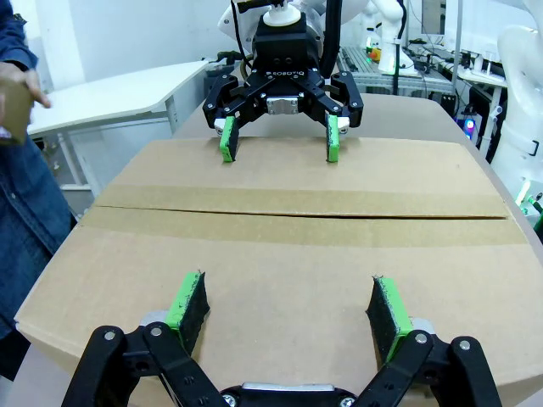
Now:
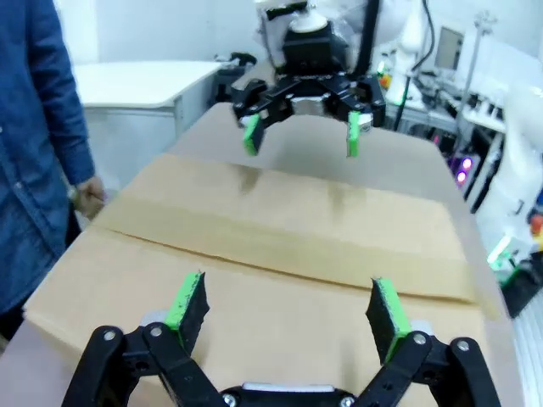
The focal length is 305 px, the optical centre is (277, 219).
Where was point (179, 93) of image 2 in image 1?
[167, 96]
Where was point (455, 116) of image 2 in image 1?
[450, 78]
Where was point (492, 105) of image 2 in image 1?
[486, 60]
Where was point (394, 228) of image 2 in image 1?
[414, 170]
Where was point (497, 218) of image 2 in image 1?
[514, 163]
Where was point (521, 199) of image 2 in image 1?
[535, 140]
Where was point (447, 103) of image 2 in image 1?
[440, 66]
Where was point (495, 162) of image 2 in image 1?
[498, 116]
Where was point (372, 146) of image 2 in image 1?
[374, 111]
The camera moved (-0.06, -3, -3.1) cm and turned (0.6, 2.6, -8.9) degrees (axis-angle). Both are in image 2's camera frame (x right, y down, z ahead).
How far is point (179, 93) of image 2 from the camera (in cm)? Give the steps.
Match in image 1: (167, 96)
Lens distortion: too large to triangulate
Estimated depth ≈ 81.9 cm
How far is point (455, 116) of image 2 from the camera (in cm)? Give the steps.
Match in image 1: (450, 78)
Lens distortion: too large to triangulate
Estimated depth ≈ 131.8 cm
